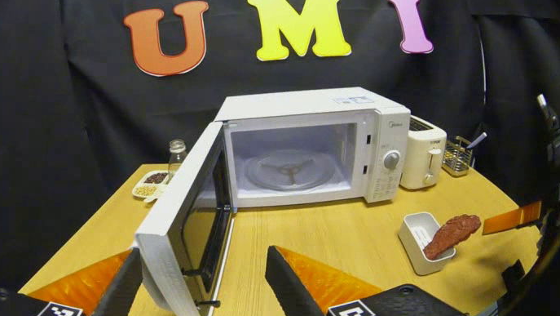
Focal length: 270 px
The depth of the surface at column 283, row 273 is 12.8 cm.
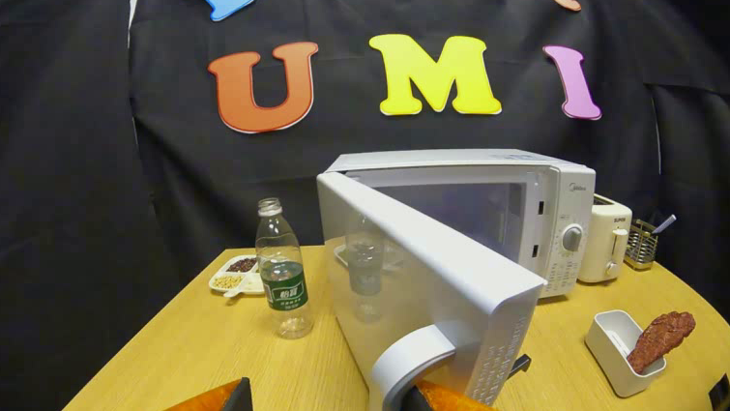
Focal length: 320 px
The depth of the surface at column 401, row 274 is 16.7 cm.
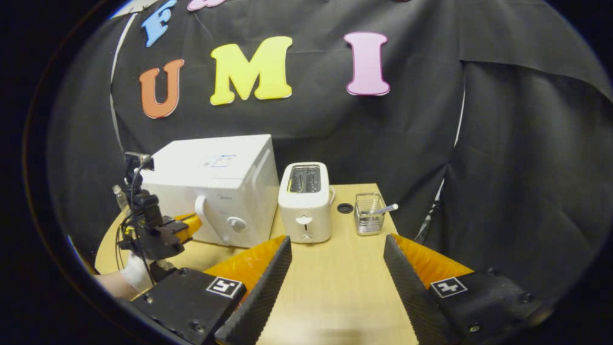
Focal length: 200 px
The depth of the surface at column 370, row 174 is 85.7 cm.
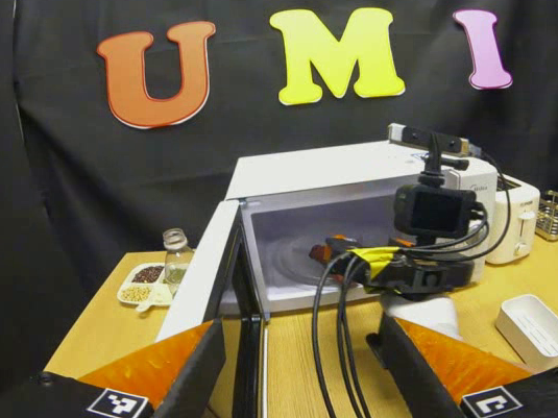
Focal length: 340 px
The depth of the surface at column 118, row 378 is 9.6 cm.
